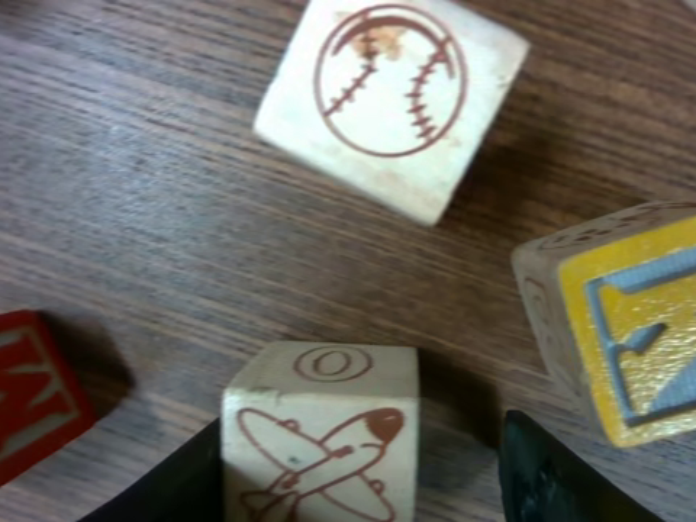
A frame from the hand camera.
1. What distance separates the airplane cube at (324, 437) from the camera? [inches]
~2.8 inches
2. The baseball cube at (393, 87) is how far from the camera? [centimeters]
~6.4 centimeters
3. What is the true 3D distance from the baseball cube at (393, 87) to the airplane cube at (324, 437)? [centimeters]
~5.2 centimeters
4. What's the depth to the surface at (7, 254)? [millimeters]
~108 millimeters
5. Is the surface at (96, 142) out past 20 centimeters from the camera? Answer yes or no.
No
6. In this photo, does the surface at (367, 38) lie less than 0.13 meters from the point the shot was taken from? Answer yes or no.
Yes
